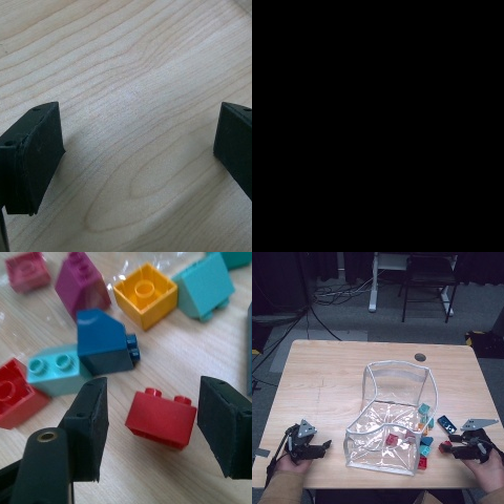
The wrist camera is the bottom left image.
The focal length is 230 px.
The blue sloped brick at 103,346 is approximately 3.3 cm in width.
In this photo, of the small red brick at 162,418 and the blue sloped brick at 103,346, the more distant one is the blue sloped brick.
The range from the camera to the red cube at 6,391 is 14.3 cm.
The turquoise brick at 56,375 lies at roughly 13.1 cm from the camera.
